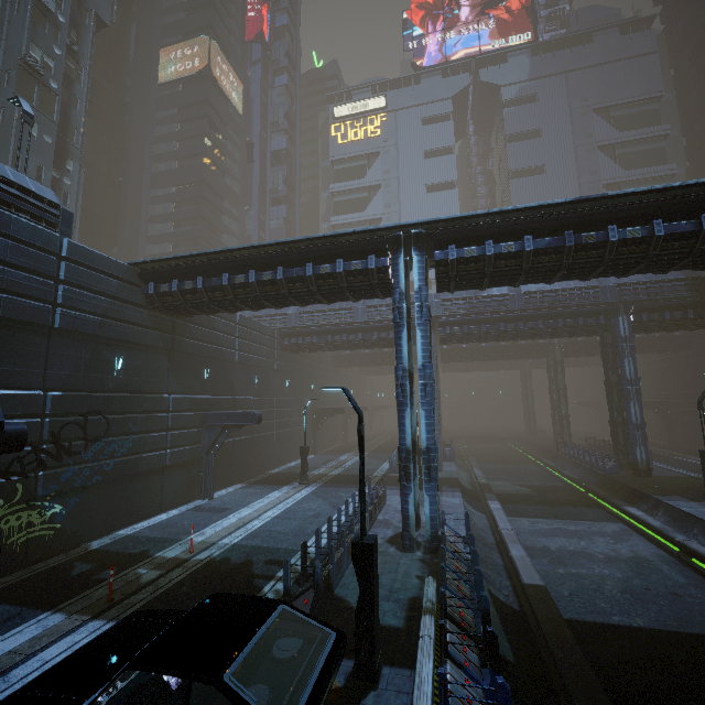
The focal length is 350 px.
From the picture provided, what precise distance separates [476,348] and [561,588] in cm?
3153

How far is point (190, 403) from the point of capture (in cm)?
1994

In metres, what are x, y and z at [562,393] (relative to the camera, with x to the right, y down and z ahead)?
(23.07, 4.54, 38.75)

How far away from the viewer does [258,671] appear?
455 cm

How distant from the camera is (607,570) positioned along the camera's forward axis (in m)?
13.3

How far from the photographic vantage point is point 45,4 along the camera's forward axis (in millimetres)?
26828

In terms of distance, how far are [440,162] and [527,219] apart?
51.3m

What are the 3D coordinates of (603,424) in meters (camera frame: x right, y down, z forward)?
(40.79, 11.74, 57.38)

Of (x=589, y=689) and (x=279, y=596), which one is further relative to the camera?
(x=279, y=596)

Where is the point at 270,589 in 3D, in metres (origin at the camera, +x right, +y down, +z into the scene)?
(-2.37, 6.87, 10.20)

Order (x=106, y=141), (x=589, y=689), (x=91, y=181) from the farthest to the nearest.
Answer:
(x=106, y=141), (x=91, y=181), (x=589, y=689)

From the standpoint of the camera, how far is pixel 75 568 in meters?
11.8

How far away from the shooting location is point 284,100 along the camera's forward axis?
2346 inches

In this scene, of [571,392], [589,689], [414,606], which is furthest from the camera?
[571,392]

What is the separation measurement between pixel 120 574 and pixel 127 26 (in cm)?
7031

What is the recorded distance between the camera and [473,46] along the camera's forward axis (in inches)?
2270

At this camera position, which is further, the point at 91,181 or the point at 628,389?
the point at 91,181

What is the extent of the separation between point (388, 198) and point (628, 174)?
33.9m

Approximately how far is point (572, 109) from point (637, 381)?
49.2 metres

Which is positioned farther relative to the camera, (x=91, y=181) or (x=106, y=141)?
(x=106, y=141)

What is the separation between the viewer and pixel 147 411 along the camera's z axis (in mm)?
17094

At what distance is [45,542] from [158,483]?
5206 millimetres

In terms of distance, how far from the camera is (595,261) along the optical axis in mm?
12883
